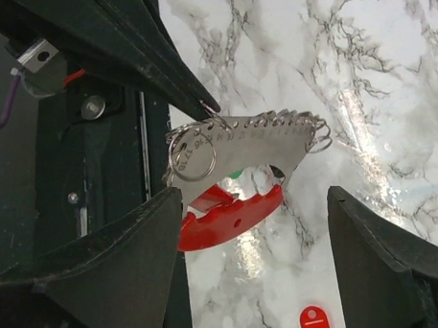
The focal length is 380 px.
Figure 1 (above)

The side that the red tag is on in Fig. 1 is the right.
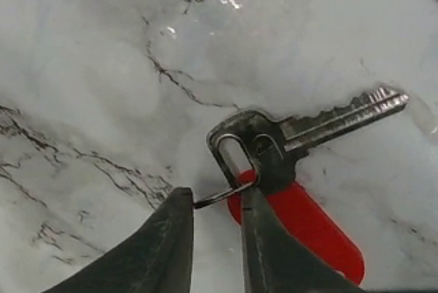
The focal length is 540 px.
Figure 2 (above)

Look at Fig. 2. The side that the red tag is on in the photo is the right.
